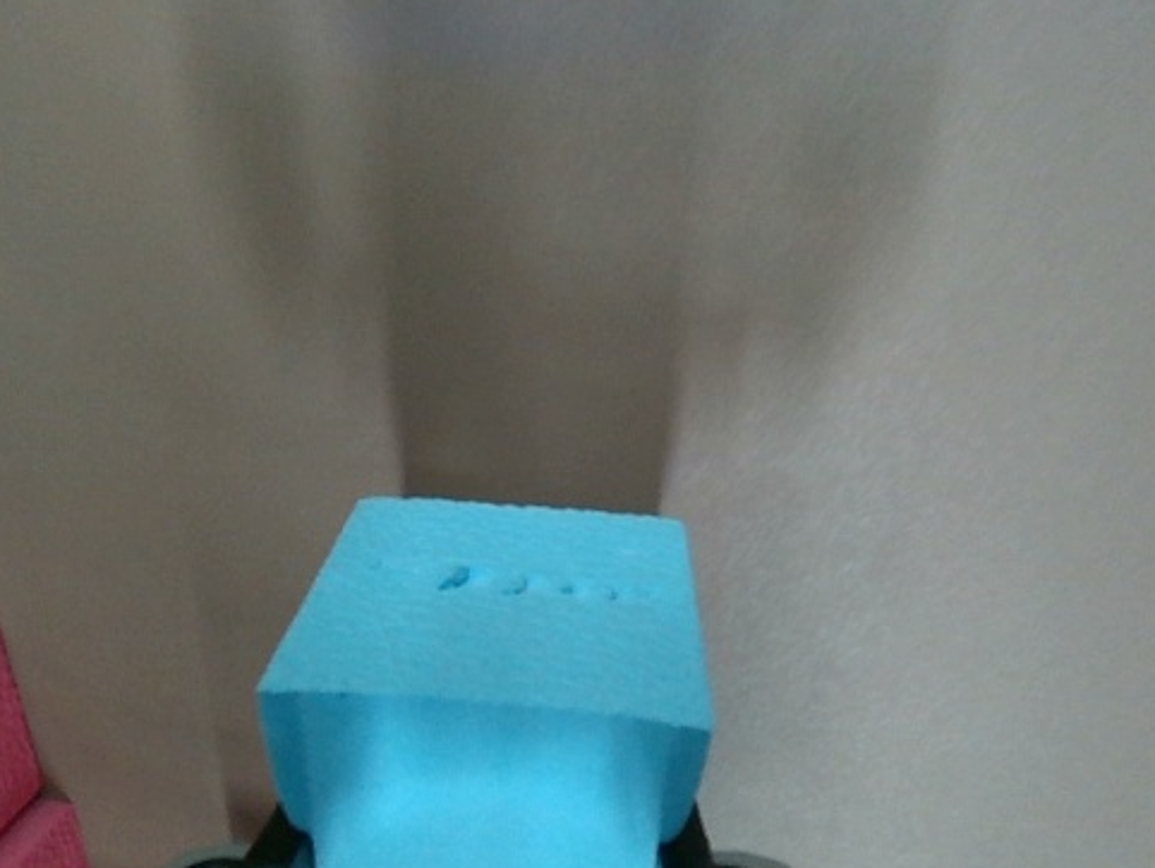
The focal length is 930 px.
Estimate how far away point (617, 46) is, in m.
0.17
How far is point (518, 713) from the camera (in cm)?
11.7
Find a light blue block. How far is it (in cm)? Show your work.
Pixel: (485, 701)
Edges: (269, 747), (696, 782)
Apparent size = √((696 - 269)² + (782 - 747)²) = 428 px
Real size ≈ 5.6 cm
Distance from the camera = focal length · real size / apparent size = 930 · 5.6 / 428 = 12.2 cm
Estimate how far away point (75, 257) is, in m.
0.21
